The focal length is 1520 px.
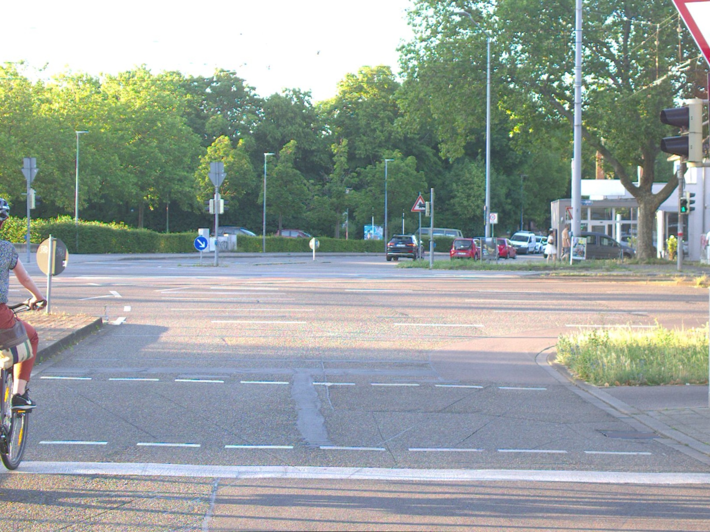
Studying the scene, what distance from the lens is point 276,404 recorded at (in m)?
14.2

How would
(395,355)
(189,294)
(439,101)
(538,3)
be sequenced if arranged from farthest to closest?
(439,101) → (538,3) → (189,294) → (395,355)

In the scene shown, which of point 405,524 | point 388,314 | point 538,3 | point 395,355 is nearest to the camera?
point 405,524

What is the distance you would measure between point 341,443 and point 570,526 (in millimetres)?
3613

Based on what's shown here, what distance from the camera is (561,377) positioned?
17.5m

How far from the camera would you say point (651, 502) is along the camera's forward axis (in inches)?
367

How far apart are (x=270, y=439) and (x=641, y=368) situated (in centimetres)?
651

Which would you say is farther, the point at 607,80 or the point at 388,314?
the point at 607,80

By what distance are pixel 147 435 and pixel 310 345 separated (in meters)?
9.21

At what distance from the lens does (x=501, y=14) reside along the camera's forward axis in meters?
64.3

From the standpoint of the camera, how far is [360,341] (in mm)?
22048

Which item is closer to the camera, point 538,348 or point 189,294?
point 538,348

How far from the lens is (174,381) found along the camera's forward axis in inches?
627

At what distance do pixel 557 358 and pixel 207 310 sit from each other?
29.6ft

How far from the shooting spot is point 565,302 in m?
31.4

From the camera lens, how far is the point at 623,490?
9.82 metres

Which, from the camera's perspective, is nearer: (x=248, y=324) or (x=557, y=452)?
(x=557, y=452)

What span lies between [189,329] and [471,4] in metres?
45.4

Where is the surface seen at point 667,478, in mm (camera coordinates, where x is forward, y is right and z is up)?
(10420, 2131, -1439)

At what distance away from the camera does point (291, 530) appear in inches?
326

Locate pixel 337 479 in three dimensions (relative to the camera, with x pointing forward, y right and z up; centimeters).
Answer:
(1001, -12, -139)

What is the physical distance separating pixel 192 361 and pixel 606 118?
50602 mm

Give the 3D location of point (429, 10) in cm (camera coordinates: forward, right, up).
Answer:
(6881, 335, 1149)
